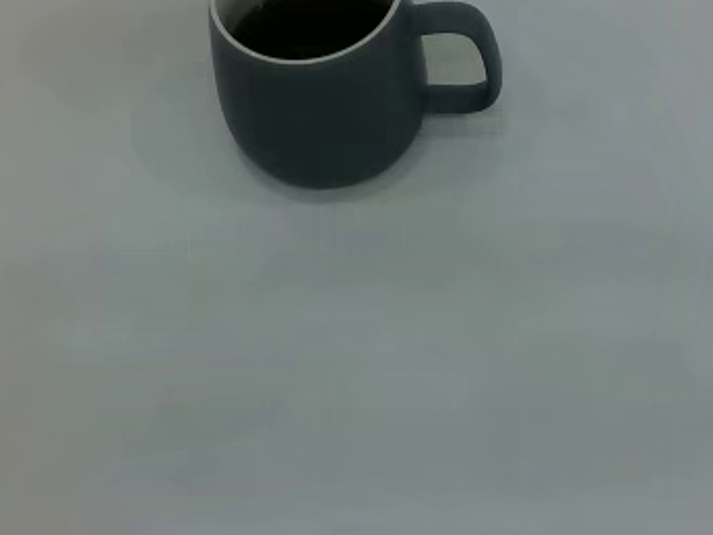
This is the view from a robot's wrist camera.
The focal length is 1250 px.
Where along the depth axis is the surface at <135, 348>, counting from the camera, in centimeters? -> 53.7 centimeters
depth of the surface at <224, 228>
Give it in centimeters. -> 56.8 centimeters
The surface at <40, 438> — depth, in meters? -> 0.517 meters
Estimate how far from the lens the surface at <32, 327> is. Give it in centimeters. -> 54.5 centimeters
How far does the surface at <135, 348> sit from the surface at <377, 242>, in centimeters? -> 11.5 centimeters
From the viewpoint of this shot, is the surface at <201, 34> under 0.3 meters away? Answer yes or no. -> no
